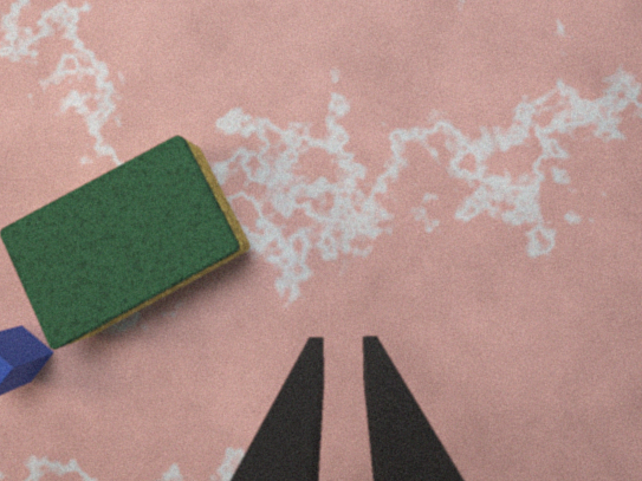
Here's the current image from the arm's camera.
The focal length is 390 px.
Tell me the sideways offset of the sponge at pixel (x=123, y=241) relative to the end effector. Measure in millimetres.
110 millimetres to the left
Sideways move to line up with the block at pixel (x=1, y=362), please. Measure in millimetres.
168 millimetres to the left
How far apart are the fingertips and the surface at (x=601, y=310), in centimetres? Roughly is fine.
approx. 17 centimetres
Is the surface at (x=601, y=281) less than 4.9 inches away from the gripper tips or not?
nope
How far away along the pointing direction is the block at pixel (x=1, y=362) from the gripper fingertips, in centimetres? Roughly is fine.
approx. 7 centimetres
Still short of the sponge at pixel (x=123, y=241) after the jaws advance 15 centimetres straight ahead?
nope
